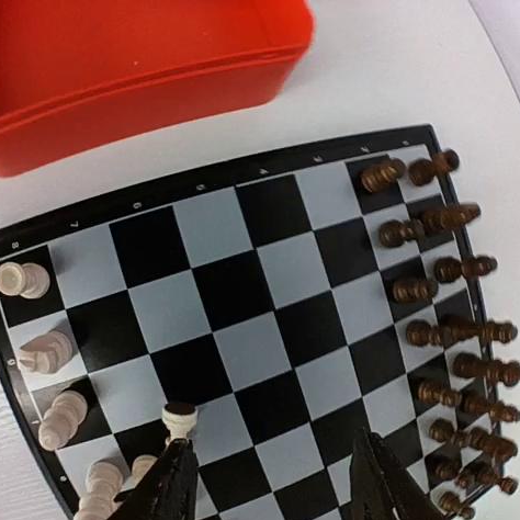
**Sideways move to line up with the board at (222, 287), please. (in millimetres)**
left 24

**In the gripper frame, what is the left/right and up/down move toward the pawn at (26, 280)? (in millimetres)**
left 96, then up 26

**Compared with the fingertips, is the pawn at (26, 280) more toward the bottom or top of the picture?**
top

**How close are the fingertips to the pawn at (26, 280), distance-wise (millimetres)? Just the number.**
112

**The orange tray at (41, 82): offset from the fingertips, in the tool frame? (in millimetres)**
left 129, then up 105, then forward 134

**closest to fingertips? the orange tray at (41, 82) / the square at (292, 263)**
square

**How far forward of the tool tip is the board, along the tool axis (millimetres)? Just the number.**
94

